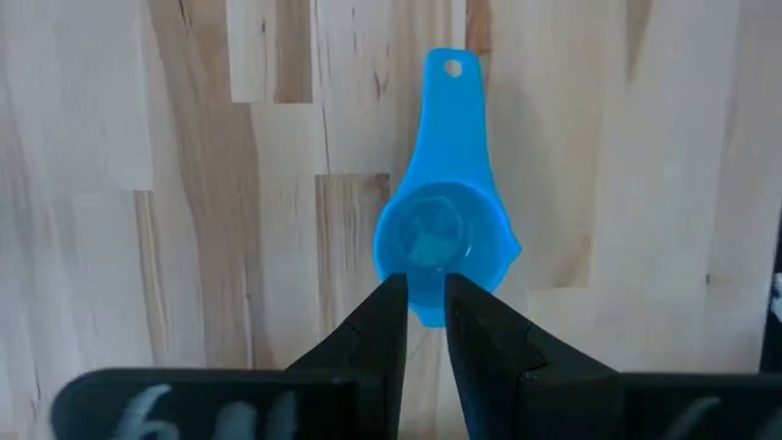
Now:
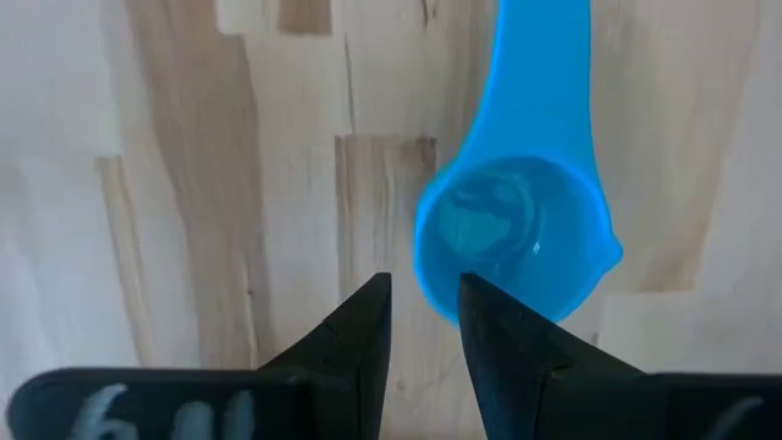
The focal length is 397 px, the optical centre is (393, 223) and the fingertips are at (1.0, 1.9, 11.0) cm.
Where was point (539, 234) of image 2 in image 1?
[469, 240]
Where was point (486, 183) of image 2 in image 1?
[427, 204]
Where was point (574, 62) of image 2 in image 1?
[475, 120]
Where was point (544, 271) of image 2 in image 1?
[472, 269]
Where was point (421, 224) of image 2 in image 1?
[379, 234]
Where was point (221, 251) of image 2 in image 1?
[226, 263]
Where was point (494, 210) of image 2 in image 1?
[434, 224]
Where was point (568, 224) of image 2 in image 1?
[484, 230]
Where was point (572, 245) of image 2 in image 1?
[488, 245]
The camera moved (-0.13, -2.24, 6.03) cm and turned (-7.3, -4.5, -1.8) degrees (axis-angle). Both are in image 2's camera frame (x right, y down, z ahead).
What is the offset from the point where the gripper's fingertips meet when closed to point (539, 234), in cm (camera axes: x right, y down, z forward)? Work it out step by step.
Same point in image 1: (469, 240)
Lens distortion: small
Without the rotation = (469, 240) rotated by (7.3, 4.5, 1.8) degrees = (502, 192)
Shift in y = 192 − 234 = -42 px
Pixels from centre = 192 − 223 = -31 px
Depth = (focal length × move down − pixels from centre × move ahead) ÷ shift = (397 × (-2.24) − (-31) × 6.03) ÷ (-42) = (-889.28 − (-186.93)) ÷ (-42) = -702.35 ÷ (-42) = 16.7 cm
Right of the camera = (x − centre x) × depth ÷ focal length = (539 − 393) × 16.7 ÷ 397 = 6.1 cm
Down from the camera = (y − centre y) × depth ÷ focal length = (234 − 223) × 16.7 ÷ 397 = 0.5 cm
From the fingertips = (right, down, depth) − fingertips = (6.1, 0.5, 16.7) − (1.0, 1.9, 11.0) = (5.1, -1.4, 5.7) cm
Between the fingers? no
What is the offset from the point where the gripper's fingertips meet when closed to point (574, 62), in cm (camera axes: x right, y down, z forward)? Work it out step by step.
Same point in image 1: (475, 120)
Lens distortion: small
Without the rotation = (475, 120) rotated by (7.3, 4.5, 1.8) degrees = (517, 64)
Shift in x = 517 − 574 = -57 px
Pixels from centre = 517 − 393 = 124 px
Depth = (focal length × move right − pixels from centre × move ahead) ÷ shift = (397 × (-0.13) − 124 × 6.03) ÷ (-57) = (-51.61 − 747.72) ÷ (-57) = -799.33 ÷ (-57) = 14.0 cm
Right of the camera = (x − centre x) × depth ÷ focal length = (574 − 393) × 14.0 ÷ 397 = 6.4 cm
Down from the camera = (y − centre y) × depth ÷ focal length = (62 − 223) × 14.0 ÷ 397 = -5.7 cm
From the fingertips = (right, down, depth) − fingertips = (6.4, -5.7, 14.0) − (1.0, 1.9, 11.0) = (5.4, -7.6, 3.0) cm
Between the fingers? no
